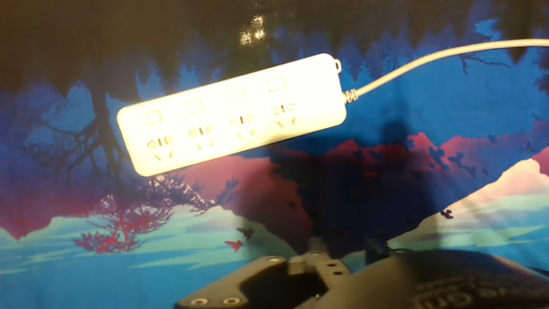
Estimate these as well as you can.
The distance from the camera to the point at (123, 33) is 39.0 centimeters.
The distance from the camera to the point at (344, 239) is 44.4 centimeters.
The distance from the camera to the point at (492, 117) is 42.0 centimeters.
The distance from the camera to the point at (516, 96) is 41.5 centimeters.
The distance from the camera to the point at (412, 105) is 41.4 centimeters.
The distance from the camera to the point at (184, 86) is 40.4 centimeters.
